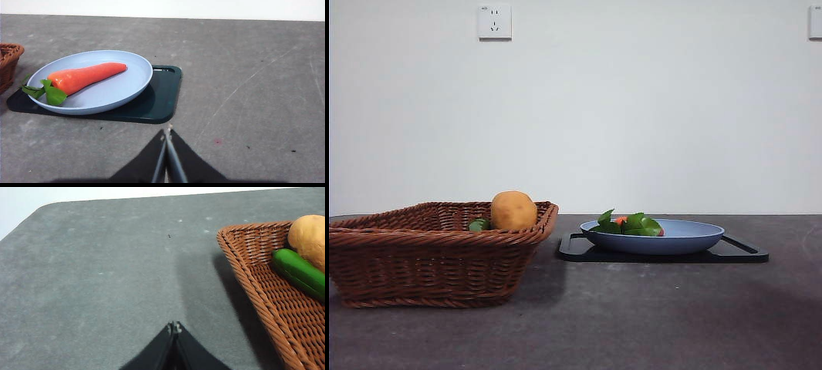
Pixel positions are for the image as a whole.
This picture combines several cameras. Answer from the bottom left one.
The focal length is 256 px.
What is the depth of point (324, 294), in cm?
29.0
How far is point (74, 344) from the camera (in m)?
0.28
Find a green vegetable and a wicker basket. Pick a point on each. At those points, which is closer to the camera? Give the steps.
Green vegetable: pixel (311, 279), depth ≈ 30.5 cm
Wicker basket: pixel (255, 283), depth ≈ 25.2 cm
Depths: 25.2 < 30.5
Closer to the camera: wicker basket
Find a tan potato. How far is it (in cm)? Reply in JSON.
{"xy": [321, 243], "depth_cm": 31.8}
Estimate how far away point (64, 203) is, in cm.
72.2
